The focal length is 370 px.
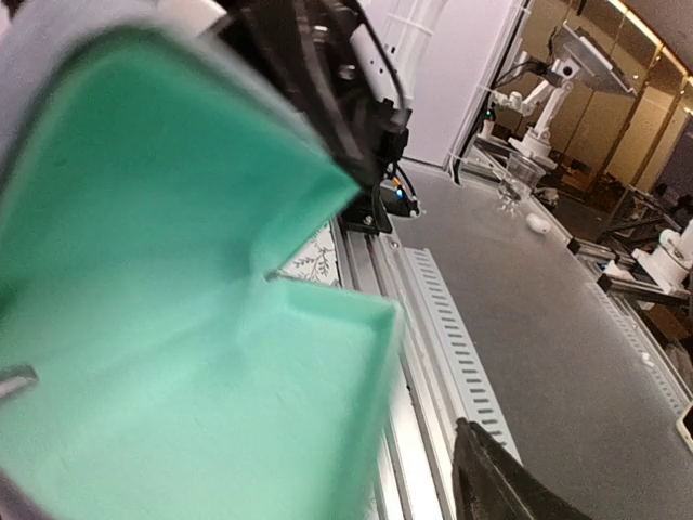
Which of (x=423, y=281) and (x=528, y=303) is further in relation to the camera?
(x=528, y=303)

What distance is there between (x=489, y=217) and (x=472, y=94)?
25.3 centimetres

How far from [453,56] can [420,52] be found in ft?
0.938

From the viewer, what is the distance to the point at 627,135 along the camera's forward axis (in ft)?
10.907

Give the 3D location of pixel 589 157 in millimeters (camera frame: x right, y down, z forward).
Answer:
(2965, -1167, 3669)

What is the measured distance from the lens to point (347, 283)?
1.214 feet

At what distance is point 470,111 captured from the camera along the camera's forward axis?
678 millimetres

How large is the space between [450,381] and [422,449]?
0.247ft

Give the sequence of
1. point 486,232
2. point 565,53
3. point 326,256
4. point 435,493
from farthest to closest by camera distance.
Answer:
1. point 565,53
2. point 486,232
3. point 326,256
4. point 435,493

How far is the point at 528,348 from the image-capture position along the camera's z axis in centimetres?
36.6

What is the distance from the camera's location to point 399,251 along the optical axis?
44.1 cm

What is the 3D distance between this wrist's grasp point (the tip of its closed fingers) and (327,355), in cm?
6.2

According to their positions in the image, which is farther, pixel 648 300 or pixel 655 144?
pixel 655 144

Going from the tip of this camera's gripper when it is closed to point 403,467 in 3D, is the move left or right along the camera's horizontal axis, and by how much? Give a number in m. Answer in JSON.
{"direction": "right", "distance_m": 0.042}

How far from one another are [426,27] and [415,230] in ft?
0.867

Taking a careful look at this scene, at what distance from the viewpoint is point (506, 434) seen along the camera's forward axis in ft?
0.869

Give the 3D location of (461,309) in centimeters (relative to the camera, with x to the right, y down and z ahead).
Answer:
(12.9, 6.0, 38.7)

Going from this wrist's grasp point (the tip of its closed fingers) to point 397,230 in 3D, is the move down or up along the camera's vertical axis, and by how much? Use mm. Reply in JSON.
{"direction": "up", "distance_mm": 84}

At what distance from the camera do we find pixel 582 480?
237 millimetres

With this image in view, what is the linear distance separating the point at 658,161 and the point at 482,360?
4294 millimetres

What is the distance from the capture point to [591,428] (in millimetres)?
289

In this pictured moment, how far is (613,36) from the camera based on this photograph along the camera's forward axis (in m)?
2.664

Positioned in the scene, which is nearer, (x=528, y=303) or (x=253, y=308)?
(x=253, y=308)

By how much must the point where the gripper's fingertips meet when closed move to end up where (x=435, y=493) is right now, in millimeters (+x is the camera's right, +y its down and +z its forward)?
(64, 113, 120)

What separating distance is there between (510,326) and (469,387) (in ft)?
0.405

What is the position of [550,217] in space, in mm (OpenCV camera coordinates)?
(484, -87, 768)

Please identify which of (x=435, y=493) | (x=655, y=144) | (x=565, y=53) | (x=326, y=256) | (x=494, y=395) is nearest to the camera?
(x=435, y=493)
